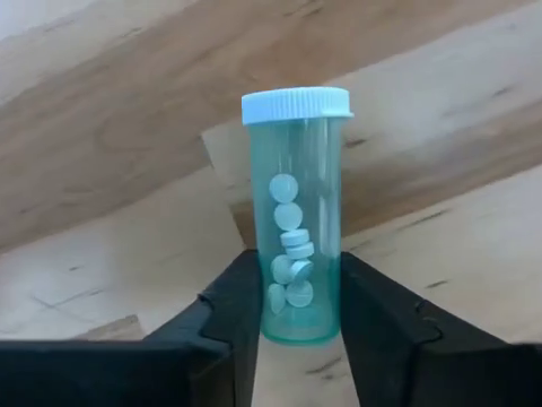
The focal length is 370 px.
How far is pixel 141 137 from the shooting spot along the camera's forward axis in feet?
0.377

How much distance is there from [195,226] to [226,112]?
0.123ft

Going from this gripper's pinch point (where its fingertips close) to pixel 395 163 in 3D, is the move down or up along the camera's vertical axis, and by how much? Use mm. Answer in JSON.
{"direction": "up", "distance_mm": 32}

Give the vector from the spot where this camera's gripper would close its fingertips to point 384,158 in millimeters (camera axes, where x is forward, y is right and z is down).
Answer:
(4, 25, -34)

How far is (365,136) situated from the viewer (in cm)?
11.3

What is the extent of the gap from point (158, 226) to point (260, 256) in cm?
4.0

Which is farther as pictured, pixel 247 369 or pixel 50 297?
pixel 50 297

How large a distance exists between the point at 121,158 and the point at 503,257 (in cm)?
12.7

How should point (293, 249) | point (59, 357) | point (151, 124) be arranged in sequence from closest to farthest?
point (59, 357) < point (293, 249) < point (151, 124)

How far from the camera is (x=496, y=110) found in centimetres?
11.2

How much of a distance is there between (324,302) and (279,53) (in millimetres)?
74

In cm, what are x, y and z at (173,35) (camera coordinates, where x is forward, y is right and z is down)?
(11.1, -3.0, -5.1)

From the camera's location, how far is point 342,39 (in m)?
0.110

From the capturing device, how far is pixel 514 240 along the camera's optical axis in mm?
117

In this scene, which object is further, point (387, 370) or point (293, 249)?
point (293, 249)

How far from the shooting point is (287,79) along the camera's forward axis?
112 mm

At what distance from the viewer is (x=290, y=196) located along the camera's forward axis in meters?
0.092

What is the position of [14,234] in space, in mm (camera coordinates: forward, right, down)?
(118, -83, 10)

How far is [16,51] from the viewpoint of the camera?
110 mm

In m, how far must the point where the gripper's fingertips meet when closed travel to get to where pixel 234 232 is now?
0.026

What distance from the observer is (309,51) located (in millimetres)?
111

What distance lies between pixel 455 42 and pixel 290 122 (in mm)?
61

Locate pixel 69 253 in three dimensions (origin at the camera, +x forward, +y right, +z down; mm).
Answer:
(118, -66, 16)

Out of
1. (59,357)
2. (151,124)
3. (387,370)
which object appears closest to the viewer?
(59,357)

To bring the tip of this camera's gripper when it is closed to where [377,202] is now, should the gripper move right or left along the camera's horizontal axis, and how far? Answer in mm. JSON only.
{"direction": "right", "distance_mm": 23}

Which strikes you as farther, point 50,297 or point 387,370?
point 50,297

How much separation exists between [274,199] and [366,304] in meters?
0.034
